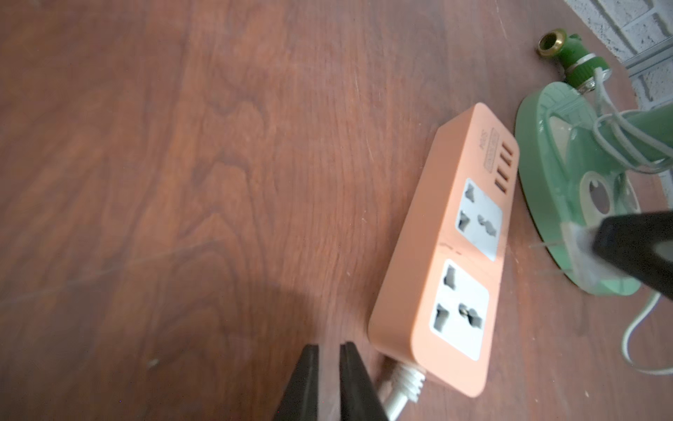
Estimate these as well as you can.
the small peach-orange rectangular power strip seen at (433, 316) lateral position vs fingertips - 0.043 meters to the right.
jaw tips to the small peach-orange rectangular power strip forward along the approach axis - 0.009 meters.
